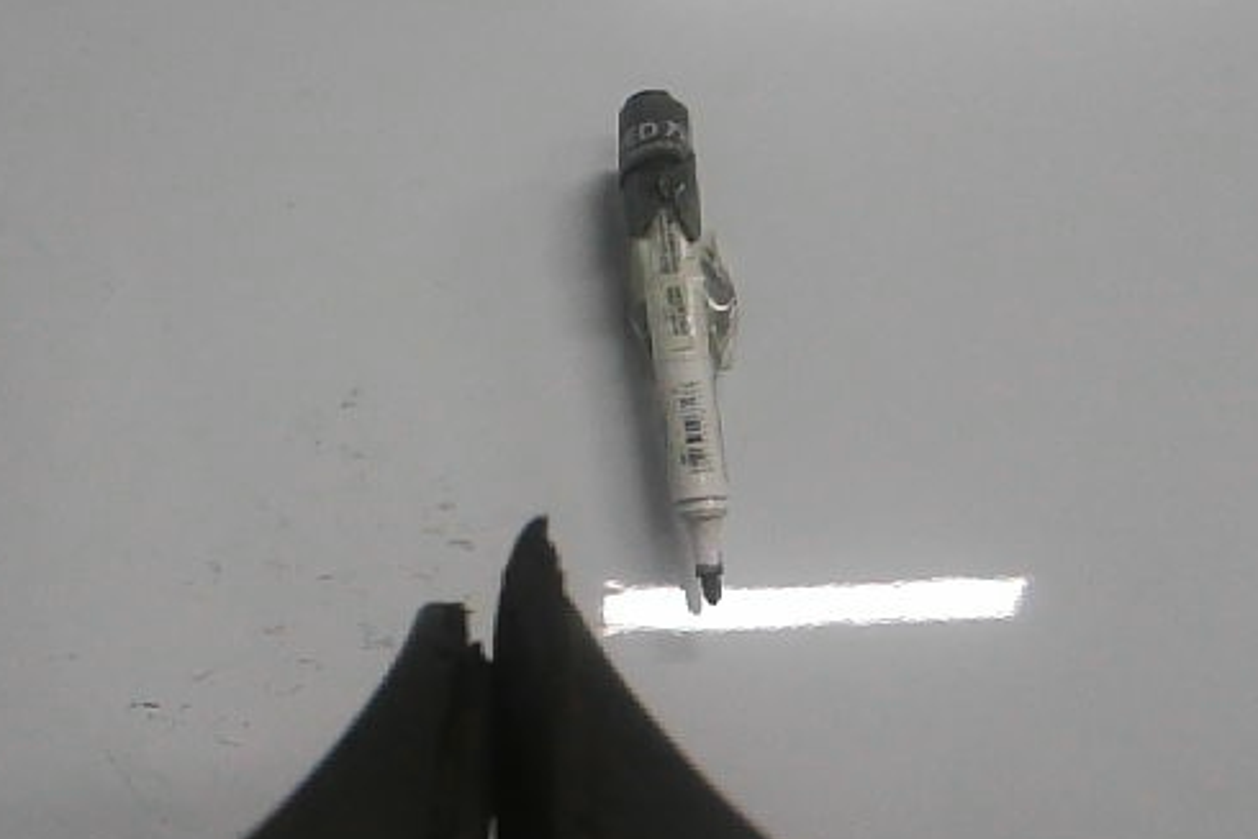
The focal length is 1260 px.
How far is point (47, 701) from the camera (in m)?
0.332
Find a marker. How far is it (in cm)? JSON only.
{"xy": [686, 309], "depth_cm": 32.7}
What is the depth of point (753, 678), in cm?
33.2
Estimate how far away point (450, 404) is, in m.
0.348
